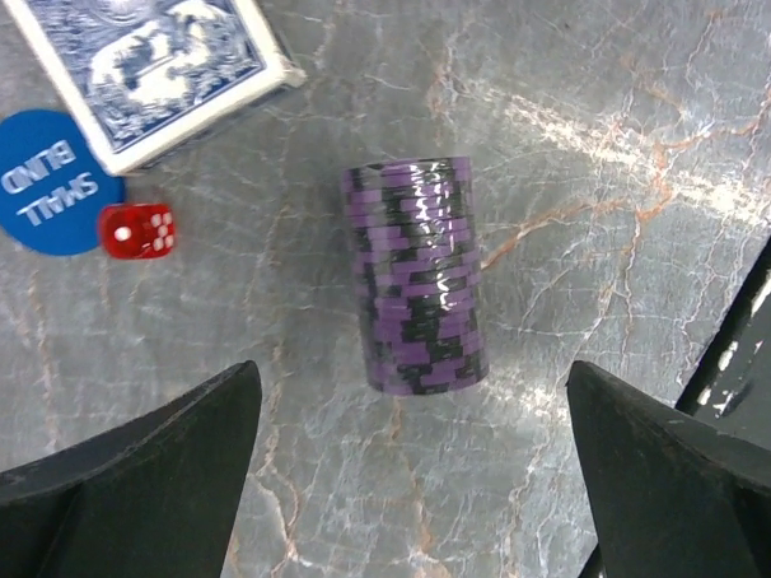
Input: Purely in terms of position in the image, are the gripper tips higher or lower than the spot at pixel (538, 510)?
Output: Higher
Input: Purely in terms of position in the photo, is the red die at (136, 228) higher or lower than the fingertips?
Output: Higher
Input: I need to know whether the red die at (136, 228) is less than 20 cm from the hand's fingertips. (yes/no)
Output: Yes
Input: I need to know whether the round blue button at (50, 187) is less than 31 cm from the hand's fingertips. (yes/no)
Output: Yes
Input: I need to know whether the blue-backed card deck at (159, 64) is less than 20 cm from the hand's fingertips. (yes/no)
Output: Yes
